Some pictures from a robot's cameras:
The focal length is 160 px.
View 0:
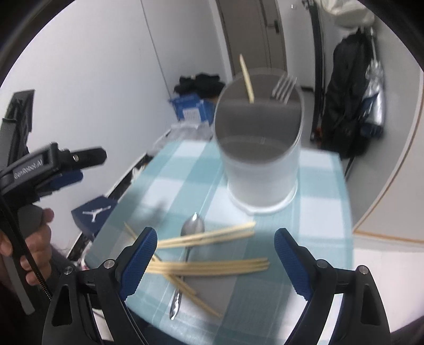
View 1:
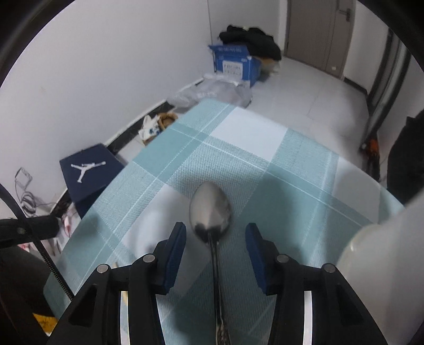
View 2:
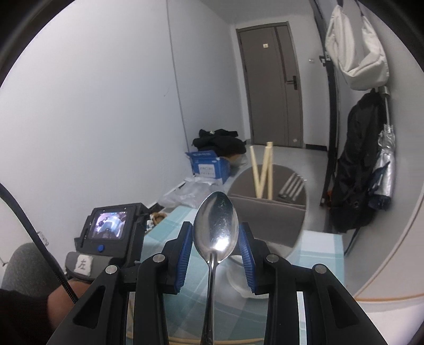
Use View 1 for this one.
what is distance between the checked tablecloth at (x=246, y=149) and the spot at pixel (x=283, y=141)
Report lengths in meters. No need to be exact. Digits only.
0.04

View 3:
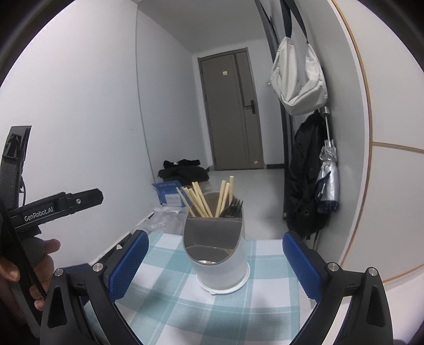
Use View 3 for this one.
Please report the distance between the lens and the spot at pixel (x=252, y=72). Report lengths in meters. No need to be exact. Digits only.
2.03

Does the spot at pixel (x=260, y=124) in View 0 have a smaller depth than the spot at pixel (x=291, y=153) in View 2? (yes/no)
yes

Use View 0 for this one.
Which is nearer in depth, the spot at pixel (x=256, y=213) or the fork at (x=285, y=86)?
fork at (x=285, y=86)

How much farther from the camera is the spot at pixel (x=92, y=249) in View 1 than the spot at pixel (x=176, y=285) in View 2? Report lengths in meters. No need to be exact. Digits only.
0.05

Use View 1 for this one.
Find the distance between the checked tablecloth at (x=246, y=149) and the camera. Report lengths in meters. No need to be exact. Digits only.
0.16

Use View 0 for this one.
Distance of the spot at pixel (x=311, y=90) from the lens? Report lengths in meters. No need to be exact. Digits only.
1.76

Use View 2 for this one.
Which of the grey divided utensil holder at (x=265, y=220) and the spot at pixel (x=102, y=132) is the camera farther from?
spot at pixel (x=102, y=132)

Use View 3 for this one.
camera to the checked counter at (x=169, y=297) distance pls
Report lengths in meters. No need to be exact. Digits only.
0.27

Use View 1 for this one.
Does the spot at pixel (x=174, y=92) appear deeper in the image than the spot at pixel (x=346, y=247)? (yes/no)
yes

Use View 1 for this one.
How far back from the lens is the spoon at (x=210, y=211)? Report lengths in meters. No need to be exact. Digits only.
0.12

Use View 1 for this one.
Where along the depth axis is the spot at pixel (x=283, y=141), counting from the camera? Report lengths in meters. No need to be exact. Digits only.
0.17

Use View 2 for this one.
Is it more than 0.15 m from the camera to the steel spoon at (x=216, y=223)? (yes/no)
no

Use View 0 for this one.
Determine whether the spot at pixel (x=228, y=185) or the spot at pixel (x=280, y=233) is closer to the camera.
spot at pixel (x=280, y=233)

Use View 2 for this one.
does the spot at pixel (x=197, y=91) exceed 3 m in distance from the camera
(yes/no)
no

